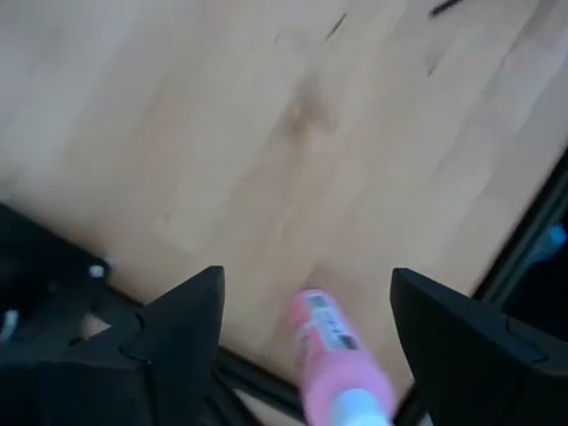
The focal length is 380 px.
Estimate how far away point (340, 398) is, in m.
0.20
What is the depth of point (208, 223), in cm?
32.8
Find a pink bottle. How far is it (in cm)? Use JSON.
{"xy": [347, 391], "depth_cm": 20.1}
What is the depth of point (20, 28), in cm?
29.7
